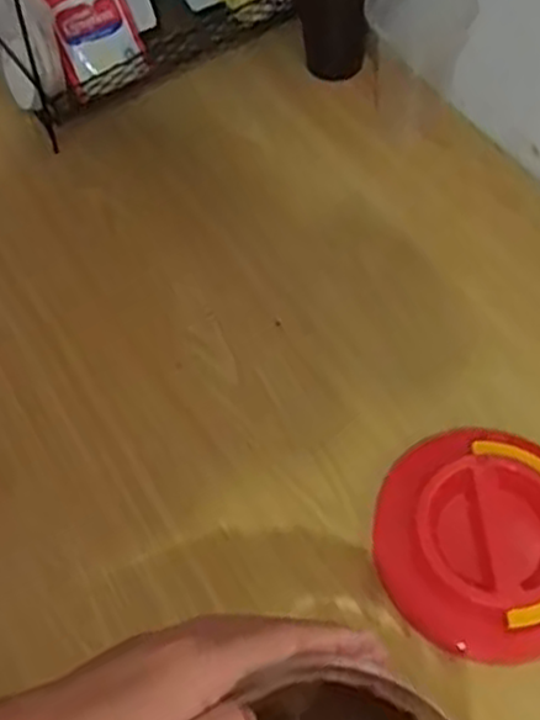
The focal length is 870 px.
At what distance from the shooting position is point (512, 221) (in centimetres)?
68.7

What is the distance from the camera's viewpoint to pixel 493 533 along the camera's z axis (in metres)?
0.546

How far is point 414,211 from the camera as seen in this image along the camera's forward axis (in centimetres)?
73.2

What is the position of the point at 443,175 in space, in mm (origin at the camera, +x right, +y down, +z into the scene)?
(143, -153, 715)

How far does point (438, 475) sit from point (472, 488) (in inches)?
0.89

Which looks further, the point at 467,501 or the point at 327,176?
the point at 327,176

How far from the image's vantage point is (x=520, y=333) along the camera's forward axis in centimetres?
64.5

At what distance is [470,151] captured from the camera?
2.300 ft

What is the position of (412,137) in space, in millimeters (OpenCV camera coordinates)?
(120, -189, 730)

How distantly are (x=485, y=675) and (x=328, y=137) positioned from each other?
17.61 inches

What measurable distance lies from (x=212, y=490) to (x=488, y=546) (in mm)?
179

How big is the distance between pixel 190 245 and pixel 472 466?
0.918 ft

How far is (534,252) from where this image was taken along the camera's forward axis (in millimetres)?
682

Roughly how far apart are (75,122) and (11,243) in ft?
0.406

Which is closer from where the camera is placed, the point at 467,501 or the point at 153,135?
the point at 467,501

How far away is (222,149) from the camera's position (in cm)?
72.9

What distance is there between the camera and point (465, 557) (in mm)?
545

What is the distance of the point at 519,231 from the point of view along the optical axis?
685mm

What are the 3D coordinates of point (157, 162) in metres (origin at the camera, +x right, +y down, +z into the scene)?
(-0.095, -0.168, 0.727)

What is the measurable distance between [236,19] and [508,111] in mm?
250
